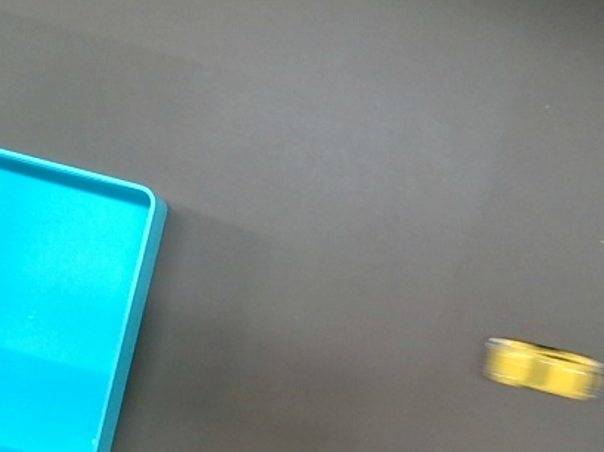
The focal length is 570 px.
how long the yellow beetle car in real life
In cm, please.

Roughly 13.0 centimetres.

In this picture, how far from the camera is the yellow beetle car (cm)?

Roughly 60.6 centimetres.

will need to grip the yellow beetle car, how wide is it
In cm, please.

Roughly 4.4 centimetres.

